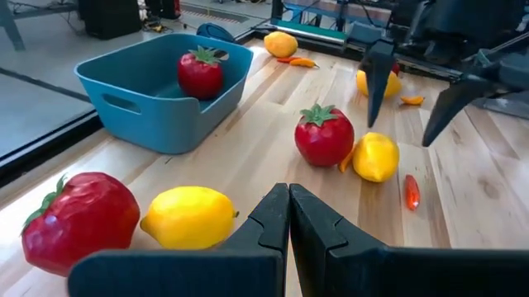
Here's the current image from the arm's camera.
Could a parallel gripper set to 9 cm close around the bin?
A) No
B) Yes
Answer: A) No
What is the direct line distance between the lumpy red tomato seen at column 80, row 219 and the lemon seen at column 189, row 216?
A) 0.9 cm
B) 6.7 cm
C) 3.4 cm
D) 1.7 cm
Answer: B) 6.7 cm
